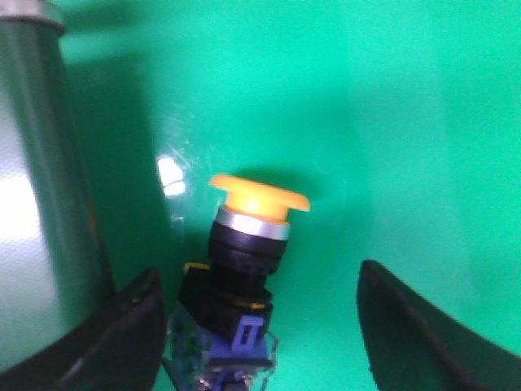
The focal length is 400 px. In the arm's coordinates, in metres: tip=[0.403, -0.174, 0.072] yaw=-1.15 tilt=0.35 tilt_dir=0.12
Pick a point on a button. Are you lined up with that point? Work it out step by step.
Button: at (244, 244)
Where the gripper would land: (260, 276)
Error right in the image ≈ -0.006 m
Error up in the image ≈ 0.011 m
Image right, in the arm's axes = (cos(yaw), sin(yaw)) = (cos(-1.15), sin(-1.15)) = (0.408, -0.913)
Image up, in the arm's axes = (-sin(yaw), cos(yaw)) = (0.913, 0.408)
Move = error right * image right + error up * image up = -0.006 * (0.408, -0.913) + 0.011 * (0.913, 0.408) = (0.008, 0.010) m
Target = tip + move = (0.403, -0.174) + (0.008, 0.010) = (0.411, -0.164) m
Length of the move = sqrt(0.008^2 + 0.010^2) = 0.013 m
Lined up (within 0.02 m)? 0.013 < 0.02, so yes
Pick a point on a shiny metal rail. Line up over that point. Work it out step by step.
Shiny metal rail: at (32, 204)
Where the gripper would land: (260, 276)
Error right in the image ≈ -0.059 m
Error up in the image ≈ 0.029 m
Image right, in the arm's axes = (cos(yaw), sin(yaw)) = (cos(-1.15), sin(-1.15)) = (0.408, -0.913)
Image up, in the arm's axes = (-sin(yaw), cos(yaw)) = (0.913, 0.408)
Move = error right * image right + error up * image up = -0.059 * (0.408, -0.913) + 0.029 * (0.913, 0.408) = (0.002, 0.066) m
Target = tip + move = (0.403, -0.174) + (0.002, 0.066) = (0.405, -0.108) m
Length of the move = sqrt(0.002^2 + 0.066^2) = 0.066 m
Lined up to begin with (within 0.02 m)? 0.066 >= 0.02, so no
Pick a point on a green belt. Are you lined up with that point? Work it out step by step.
Green belt: at (408, 122)
Where the gripper would land: (260, 276)
Error right in the image ≈ 0.070 m
Error up in the image ≈ 0.058 m
Image right, in the arm's axes = (cos(yaw), sin(yaw)) = (cos(-1.15), sin(-1.15)) = (0.408, -0.913)
Image up, in the arm's axes = (-sin(yaw), cos(yaw)) = (0.913, 0.408)
Move = error right * image right + error up * image up = 0.070 * (0.408, -0.913) + 0.058 * (0.913, 0.408) = (0.082, -0.040) m
Target = tip + move = (0.403, -0.174) + (0.082, -0.040) = (0.485, -0.214) m
Length of the move = sqrt(0.082^2 + (-0.040)^2) = 0.091 m
Lined up (within 0.02 m)? 0.091 >= 0.02, so no
